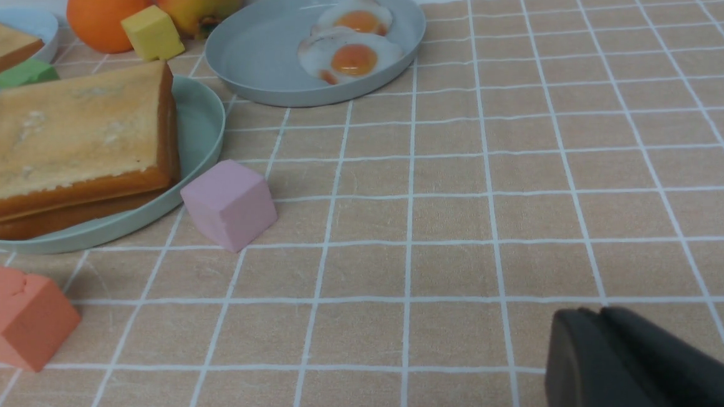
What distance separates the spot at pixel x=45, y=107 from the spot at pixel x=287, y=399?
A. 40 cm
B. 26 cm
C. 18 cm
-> B
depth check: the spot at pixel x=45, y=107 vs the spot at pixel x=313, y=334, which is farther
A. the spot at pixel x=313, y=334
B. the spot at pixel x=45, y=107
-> B
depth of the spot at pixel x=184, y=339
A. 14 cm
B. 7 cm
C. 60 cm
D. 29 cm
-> D
